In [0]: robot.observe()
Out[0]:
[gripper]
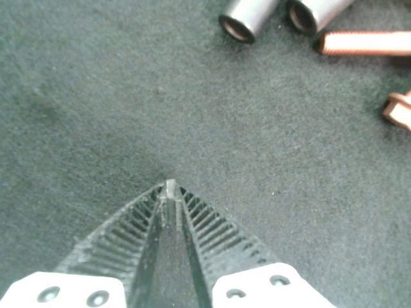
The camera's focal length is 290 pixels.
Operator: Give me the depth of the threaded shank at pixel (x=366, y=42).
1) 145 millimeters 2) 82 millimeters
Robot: 1
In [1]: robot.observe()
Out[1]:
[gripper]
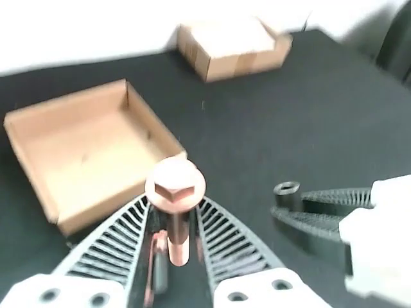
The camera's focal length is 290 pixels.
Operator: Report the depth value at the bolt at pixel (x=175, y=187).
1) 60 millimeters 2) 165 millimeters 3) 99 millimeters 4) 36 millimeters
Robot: 3
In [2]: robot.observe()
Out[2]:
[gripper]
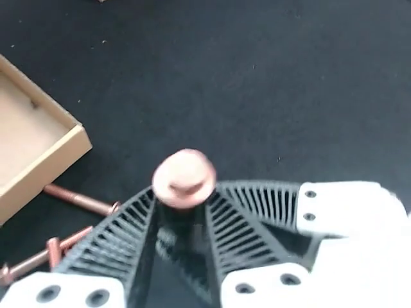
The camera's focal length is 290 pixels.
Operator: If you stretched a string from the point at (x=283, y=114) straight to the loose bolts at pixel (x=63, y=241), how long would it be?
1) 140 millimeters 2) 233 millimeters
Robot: 2
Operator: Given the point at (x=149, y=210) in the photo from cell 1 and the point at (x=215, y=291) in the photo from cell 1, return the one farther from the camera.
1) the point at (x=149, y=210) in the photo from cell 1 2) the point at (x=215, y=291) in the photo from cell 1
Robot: 1
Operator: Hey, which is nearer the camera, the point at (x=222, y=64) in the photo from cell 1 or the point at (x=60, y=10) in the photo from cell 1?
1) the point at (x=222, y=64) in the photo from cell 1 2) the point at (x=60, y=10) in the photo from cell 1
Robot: 2
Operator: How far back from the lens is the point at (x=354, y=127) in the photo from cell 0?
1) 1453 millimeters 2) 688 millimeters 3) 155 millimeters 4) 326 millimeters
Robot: 3
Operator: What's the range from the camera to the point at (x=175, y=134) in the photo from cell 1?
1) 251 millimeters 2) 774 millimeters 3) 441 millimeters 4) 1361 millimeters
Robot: 3
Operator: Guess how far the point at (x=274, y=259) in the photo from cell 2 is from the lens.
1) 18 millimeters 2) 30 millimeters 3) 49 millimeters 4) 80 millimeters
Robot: 4
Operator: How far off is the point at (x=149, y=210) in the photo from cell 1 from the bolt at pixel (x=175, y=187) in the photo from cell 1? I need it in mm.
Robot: 18 millimeters.
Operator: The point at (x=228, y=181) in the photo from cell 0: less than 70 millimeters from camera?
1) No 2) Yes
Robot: 1
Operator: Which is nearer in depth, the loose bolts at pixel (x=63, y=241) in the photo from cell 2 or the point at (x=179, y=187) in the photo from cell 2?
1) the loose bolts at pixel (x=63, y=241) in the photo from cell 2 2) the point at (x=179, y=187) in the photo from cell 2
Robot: 2
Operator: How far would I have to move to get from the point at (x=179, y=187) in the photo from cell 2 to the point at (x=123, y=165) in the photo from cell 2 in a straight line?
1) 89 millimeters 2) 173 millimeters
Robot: 2
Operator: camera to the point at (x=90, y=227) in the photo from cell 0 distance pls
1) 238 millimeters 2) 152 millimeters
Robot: 2
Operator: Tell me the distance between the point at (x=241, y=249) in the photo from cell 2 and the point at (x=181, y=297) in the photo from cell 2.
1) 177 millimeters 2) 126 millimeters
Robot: 1
